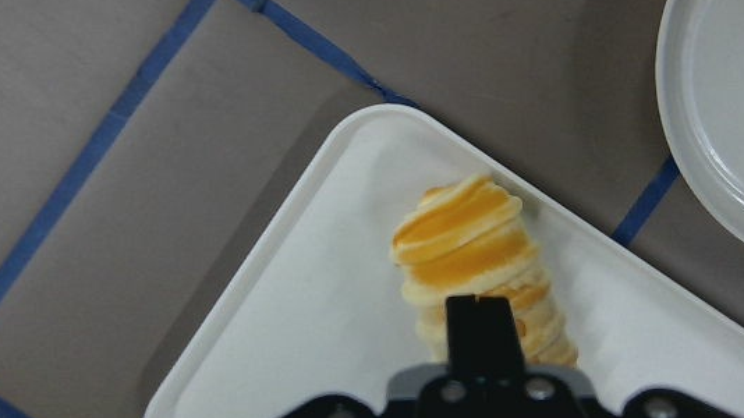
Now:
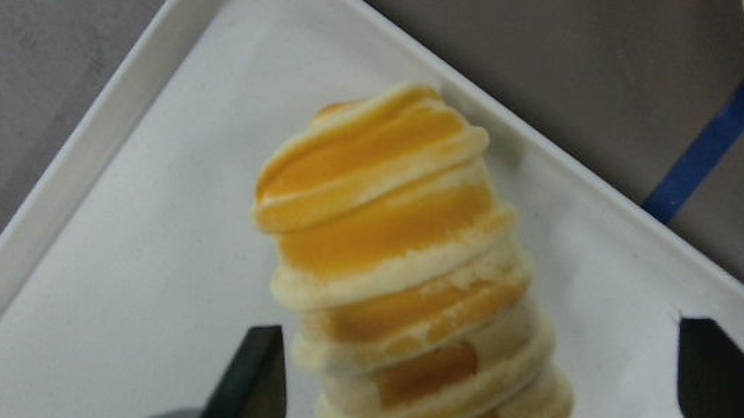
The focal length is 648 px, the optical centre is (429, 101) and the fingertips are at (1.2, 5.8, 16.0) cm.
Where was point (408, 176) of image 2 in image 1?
[483, 229]
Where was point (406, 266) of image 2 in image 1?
[484, 279]
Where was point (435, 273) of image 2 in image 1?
[500, 282]
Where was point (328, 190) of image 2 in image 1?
[441, 239]
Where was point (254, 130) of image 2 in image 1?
[379, 203]
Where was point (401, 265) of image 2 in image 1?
[482, 278]
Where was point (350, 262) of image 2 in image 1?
[454, 278]
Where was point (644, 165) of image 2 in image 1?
[611, 211]
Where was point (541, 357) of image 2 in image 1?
[559, 327]
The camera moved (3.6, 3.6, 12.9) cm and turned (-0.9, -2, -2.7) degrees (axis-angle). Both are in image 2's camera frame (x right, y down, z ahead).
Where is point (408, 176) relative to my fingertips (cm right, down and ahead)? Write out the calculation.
In image 1: (483, 229)
Lens distortion: small
With the camera's turn undone = (483, 229) rotated by (0.9, 2, 2.7) degrees = (500, 222)
Shift in x = 500 - 408 = 92 px
Pixels from centre = 500 - 429 = 71 px
Depth = (focal length × move right - pixels from centre × move ahead) / shift = (648 × 3.6 - 71 × 12.9) / 92 = (2332.8 - 915.9) / 92 = 1416.9 / 92 = 15.4 cm
Right of the camera = (x - centre x) × depth / focal length = (408 - 429) × 15.4 / 648 = -0.5 cm
Down from the camera = (y - centre y) × depth / focal length = (176 - 101) × 15.4 / 648 = 1.8 cm
From the fingertips = (right, down, depth) - fingertips = (-0.5, 1.8, 15.4) - (1.2, 5.8, 16.0) = (-1.7, -4.0, -0.6) cm
Is that point where the fingertips would close? no
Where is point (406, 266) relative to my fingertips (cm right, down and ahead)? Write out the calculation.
In image 1: (484, 279)
Lens distortion: small
With the camera's turn undone = (484, 279) rotated by (0.9, 2, 2.7) degrees = (498, 272)
Shift in x = 498 - 406 = 92 px
Pixels from centre = 498 - 429 = 69 px
Depth = (focal length × move right - pixels from centre × move ahead) / shift = (648 × 3.6 - 69 × 12.9) / 92 = (2332.8 - 890.1) / 92 = 1442.7 / 92 = 15.7 cm
Right of the camera = (x - centre x) × depth / focal length = (406 - 429) × 15.7 / 648 = -0.6 cm
Down from the camera = (y - centre y) × depth / focal length = (266 - 101) × 15.7 / 648 = 4.0 cm
From the fingertips = (right, down, depth) - fingertips = (-0.6, 4.0, 15.7) - (1.2, 5.8, 16.0) = (-1.8, -1.8, -0.3) cm
Is that point where the fingertips would close? no
